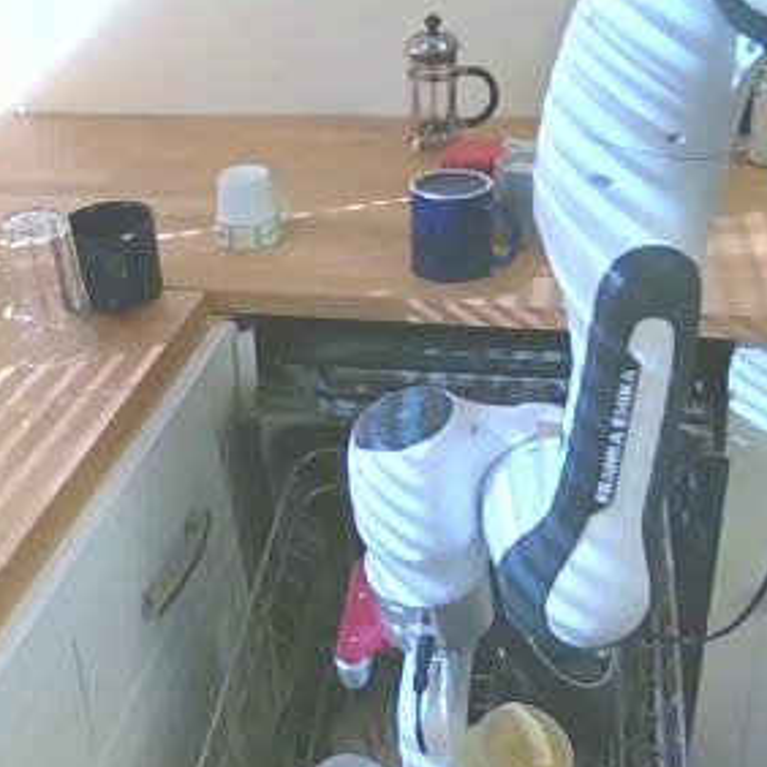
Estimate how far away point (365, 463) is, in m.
0.71
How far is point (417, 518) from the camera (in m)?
0.70
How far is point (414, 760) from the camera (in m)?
0.72
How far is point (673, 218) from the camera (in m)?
0.57
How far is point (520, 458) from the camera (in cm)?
70.0
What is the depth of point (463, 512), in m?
0.71
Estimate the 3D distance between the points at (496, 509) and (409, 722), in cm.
16.4
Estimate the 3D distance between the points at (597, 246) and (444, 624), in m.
0.31
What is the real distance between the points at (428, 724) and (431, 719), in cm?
0.4
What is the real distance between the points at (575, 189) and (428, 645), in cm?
35.3
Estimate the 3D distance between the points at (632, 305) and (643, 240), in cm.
3.6
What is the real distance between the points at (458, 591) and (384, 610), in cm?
5.5
